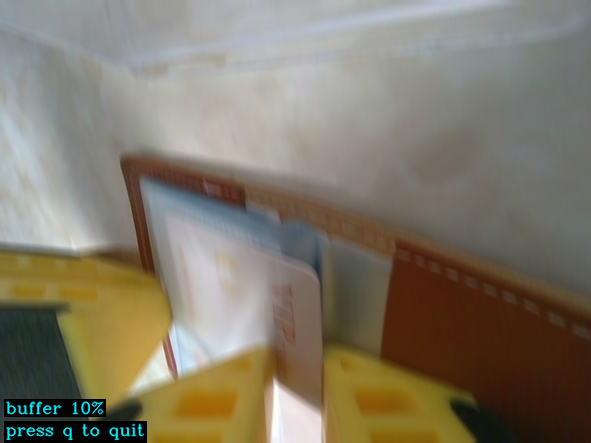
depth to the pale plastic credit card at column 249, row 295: 9.0cm
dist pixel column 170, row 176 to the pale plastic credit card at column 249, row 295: 4.6cm
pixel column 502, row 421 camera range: 6.6cm
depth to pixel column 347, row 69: 6.8cm
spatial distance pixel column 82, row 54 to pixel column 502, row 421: 15.8cm
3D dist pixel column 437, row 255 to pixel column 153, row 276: 10.2cm
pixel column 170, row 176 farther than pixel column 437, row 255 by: 4.4cm
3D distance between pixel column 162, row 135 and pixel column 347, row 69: 6.7cm
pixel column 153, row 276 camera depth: 13.1cm
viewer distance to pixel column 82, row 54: 12.4cm
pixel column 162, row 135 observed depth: 11.2cm
